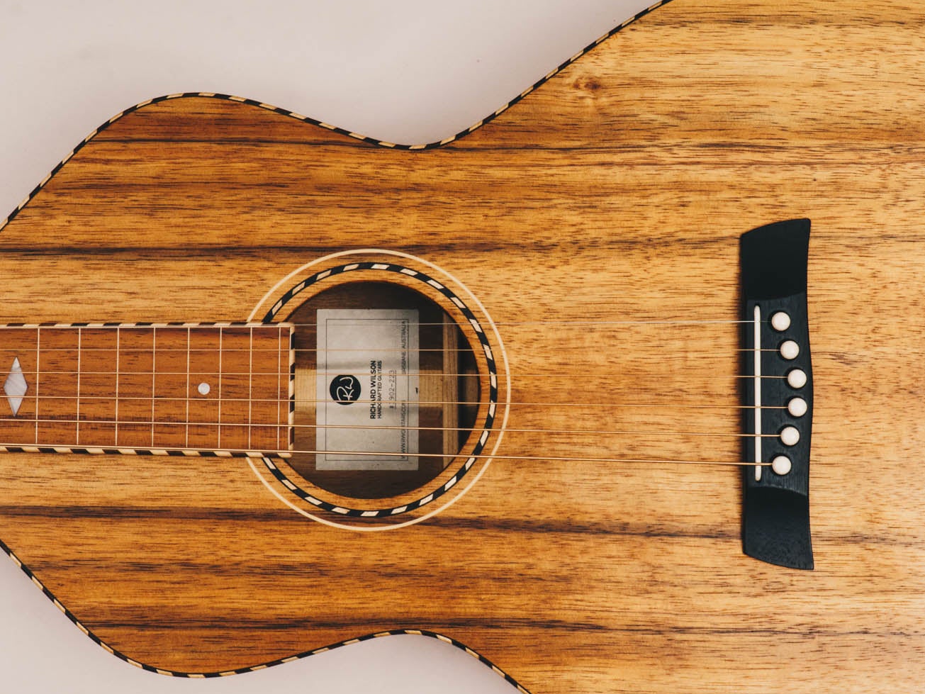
The straight-line distance between the soundhole @ x=387, y=388 and the black and white rosette inlay @ x=489, y=378 is 6.1 cm.
The distance separating the paper label inside soundhole @ x=368, y=388 and the fret wire @ x=249, y=390 is roughly 5.6 cm.
The range from the camera to the paper label inside soundhole @ x=368, y=388 is 43.0 cm.
